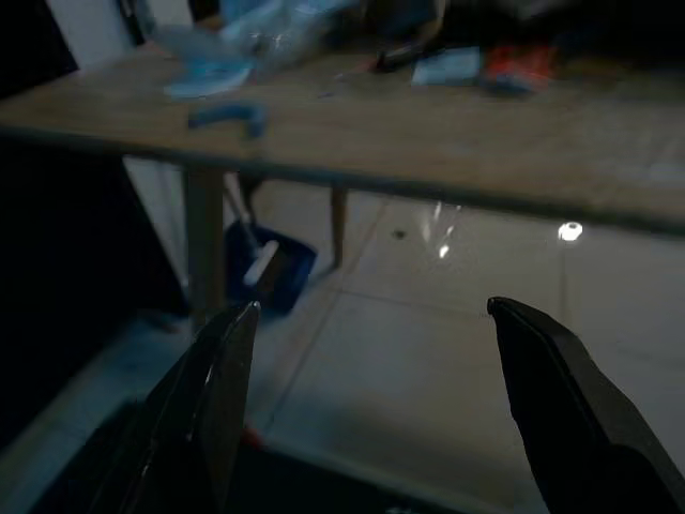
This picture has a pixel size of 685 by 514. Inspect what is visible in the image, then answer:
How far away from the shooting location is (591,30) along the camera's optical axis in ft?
1.207

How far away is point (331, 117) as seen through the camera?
34.7cm

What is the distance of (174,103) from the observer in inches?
15.61

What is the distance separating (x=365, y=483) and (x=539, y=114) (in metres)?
0.720

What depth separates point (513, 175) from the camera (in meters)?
0.269

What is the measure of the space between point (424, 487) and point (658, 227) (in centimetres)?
71.2

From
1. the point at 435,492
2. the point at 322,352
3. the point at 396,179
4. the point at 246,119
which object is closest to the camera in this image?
the point at 396,179

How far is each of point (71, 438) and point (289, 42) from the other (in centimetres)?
91.9

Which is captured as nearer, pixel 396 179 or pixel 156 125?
pixel 396 179

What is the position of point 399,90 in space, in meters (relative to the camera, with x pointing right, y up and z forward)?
(0.048, 0.138, 0.372)

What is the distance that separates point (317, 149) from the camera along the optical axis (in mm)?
313

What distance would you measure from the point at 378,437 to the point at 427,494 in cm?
13.2

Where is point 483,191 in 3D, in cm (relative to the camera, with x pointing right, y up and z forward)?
(8.3, 3.6, 25.9)

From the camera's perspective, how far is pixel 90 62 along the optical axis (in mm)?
771

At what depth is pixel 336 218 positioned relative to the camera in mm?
1065

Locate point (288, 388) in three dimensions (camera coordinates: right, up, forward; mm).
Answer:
(-119, -296, 956)

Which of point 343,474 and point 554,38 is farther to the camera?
point 343,474

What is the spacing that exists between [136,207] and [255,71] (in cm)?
61.1

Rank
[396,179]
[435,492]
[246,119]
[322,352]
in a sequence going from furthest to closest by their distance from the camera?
[322,352] → [435,492] → [246,119] → [396,179]

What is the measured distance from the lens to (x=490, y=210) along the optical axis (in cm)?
25.7

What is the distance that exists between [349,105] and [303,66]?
102 millimetres

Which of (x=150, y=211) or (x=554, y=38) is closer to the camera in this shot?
(x=554, y=38)

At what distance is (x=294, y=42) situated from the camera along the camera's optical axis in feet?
1.389
